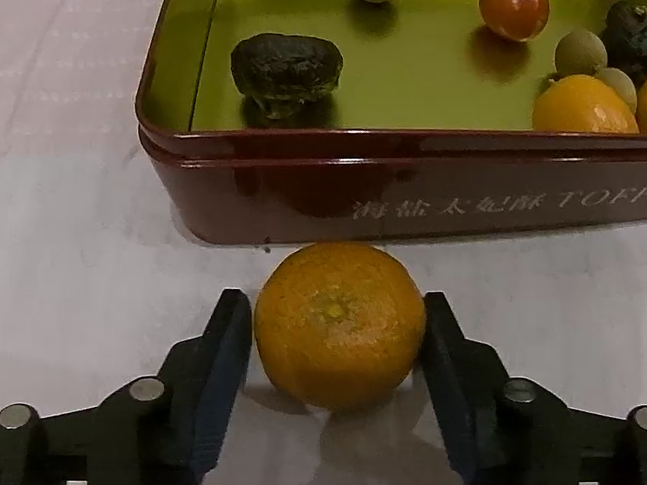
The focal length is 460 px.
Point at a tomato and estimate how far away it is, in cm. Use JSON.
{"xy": [513, 6], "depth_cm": 16.7}
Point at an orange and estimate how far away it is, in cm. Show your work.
Pixel: (339, 311)
Endpoints: (256, 304), (420, 345)
Span in the image = √((420 - 256)² + (345 - 304)²) = 169 px
Actual span ≈ 3.8 cm
Depth = focal length · actual span / span in the image = 460 · 3.8 / 169 = 10.3 cm
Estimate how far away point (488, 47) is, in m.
0.18
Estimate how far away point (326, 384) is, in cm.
9.2
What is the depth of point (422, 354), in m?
0.10
